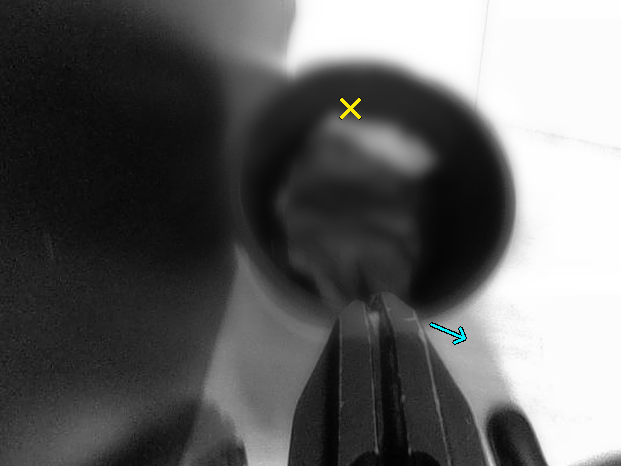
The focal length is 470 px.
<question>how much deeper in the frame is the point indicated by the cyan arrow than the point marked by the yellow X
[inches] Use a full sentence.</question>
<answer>Taking the point marked by the yellow X as the reference, the point indicated by the cyan arrow is farther away by 4 inches.</answer>
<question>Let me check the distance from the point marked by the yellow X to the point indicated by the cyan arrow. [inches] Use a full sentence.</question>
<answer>From the point marked by the yellow X to the point indicated by the cyan arrow it is 15 inches.</answer>
